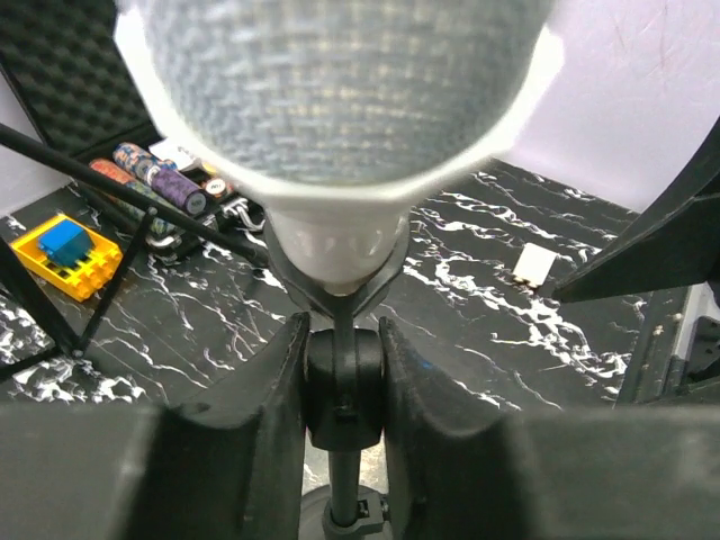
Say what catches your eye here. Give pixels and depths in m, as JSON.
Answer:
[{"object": "microphone", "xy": [339, 101], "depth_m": 0.051}]

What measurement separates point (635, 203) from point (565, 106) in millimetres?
163

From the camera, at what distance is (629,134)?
55.8 centimetres

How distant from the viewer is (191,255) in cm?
51.8

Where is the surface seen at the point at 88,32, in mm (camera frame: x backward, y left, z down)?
(-531, 322, -295)

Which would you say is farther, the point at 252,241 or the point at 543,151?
the point at 543,151

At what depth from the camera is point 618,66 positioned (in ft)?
1.721

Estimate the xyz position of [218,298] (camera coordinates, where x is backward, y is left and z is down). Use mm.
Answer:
(-477, 144, 27)

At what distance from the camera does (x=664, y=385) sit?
421 millimetres

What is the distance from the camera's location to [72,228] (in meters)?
0.492

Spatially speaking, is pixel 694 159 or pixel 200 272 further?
pixel 200 272

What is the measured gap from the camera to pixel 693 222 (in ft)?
0.674

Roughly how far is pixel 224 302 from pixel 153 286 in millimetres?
85

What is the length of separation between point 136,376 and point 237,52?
1.400ft

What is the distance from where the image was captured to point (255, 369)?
0.312ft

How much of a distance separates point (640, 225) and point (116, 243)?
53.0cm

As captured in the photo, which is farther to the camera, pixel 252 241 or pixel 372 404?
pixel 252 241

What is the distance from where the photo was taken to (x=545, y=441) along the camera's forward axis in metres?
0.033
